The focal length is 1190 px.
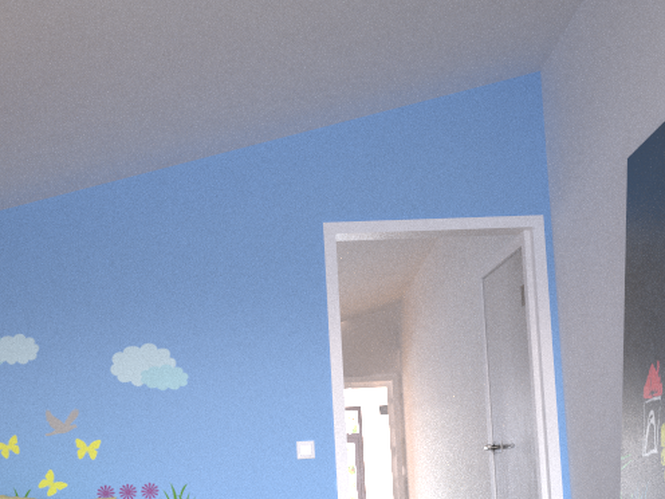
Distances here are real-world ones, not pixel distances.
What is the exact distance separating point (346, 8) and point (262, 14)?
34 centimetres

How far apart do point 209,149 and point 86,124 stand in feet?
2.76

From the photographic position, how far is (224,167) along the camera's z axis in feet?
18.3

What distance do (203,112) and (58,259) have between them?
3.39ft

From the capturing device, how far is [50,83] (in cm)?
428

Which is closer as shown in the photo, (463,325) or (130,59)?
(130,59)

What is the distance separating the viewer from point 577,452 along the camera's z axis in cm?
519

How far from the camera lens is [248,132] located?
5.40m

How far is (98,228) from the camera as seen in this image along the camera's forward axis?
5480 millimetres

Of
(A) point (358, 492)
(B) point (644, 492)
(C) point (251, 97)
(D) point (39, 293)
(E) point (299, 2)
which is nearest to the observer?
(B) point (644, 492)

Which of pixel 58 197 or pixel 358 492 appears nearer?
pixel 58 197

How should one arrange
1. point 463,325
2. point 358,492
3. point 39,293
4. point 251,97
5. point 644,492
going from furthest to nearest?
point 358,492 > point 463,325 > point 39,293 > point 251,97 > point 644,492

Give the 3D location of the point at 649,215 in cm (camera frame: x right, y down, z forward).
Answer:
(106, -11, 400)

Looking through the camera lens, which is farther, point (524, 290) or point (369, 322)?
point (369, 322)

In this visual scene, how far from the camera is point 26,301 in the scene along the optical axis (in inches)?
212

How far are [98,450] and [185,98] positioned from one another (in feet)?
5.31

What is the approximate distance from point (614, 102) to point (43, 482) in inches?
114

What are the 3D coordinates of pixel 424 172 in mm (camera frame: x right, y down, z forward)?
(430, -355, 5617)

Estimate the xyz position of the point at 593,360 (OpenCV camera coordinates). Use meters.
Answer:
(1.09, 0.46, 4.91)

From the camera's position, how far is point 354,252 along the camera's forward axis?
8.75m

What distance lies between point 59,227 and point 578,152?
2.33 m

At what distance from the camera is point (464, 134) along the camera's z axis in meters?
5.67

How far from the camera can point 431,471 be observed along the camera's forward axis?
9.95 meters
